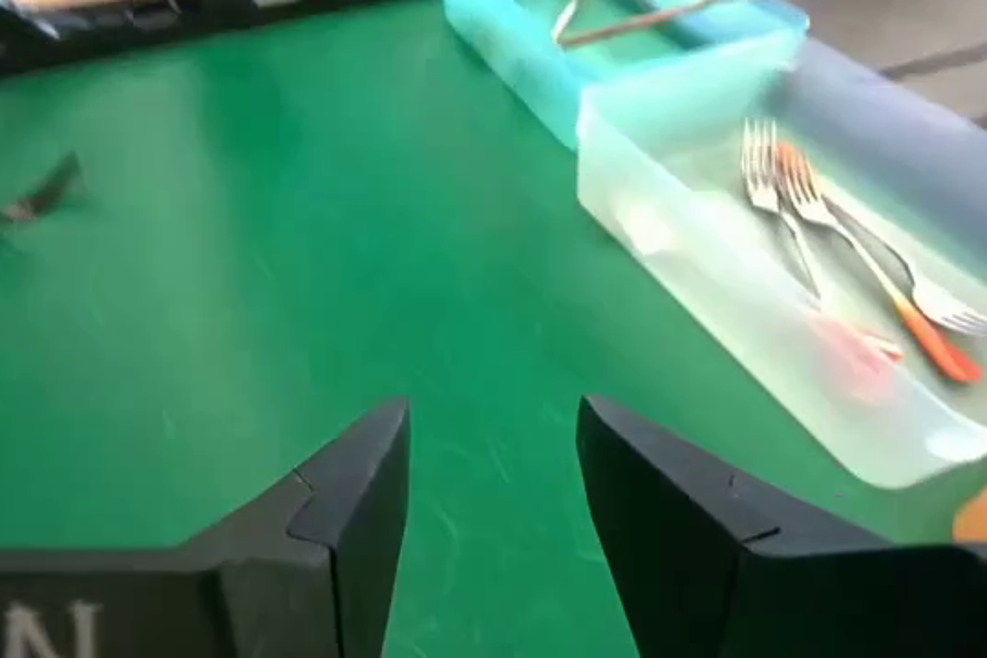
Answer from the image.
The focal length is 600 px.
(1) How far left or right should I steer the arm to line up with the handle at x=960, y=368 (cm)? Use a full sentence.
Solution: The lateral offset of the handle at x=960, y=368 from the gripper fingertips is 24.4 centimeters to the right.
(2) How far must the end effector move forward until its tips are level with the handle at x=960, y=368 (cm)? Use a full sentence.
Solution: Along the gripper's pointing direction, the handle at x=960, y=368 lies ahead of the fingertips by 17.4 centimeters.
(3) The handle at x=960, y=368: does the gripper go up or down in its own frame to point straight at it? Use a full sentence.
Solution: For pointing at the handle at x=960, y=368, the required vertical shift in the end effector's frame is down.
